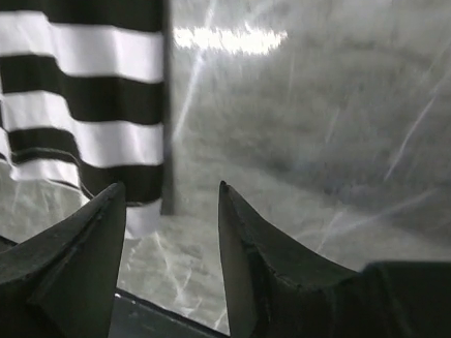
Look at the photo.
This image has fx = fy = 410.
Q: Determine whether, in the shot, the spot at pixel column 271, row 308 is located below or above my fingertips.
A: The spot at pixel column 271, row 308 appears below the fingertips in the shot.
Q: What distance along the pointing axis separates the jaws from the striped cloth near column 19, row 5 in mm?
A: I'd say 77 mm.
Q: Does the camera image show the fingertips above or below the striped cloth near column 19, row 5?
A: The fingertips appear below the striped cloth near column 19, row 5 in the camera image.
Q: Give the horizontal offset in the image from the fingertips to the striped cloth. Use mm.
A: 68 mm left, more or less.
